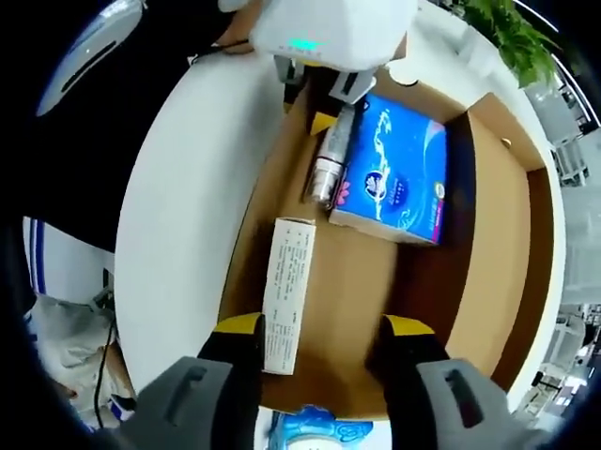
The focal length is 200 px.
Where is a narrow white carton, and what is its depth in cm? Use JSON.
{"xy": [293, 241], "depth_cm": 12.0}
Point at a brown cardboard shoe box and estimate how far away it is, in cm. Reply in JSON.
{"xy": [476, 286], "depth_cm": 10.9}
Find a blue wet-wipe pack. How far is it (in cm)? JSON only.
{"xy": [391, 192], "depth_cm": 14.4}
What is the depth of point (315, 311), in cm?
18.8
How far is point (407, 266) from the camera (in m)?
0.195
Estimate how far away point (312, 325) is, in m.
0.186
